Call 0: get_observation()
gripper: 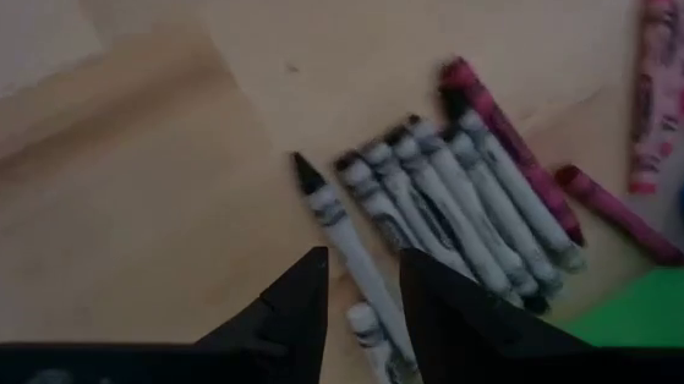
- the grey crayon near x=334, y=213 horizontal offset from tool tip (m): left 0.009
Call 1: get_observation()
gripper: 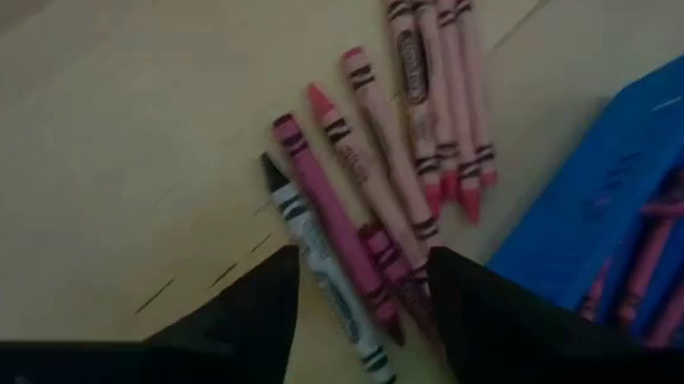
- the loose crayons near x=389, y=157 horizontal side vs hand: right
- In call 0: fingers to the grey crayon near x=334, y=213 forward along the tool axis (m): 0.020
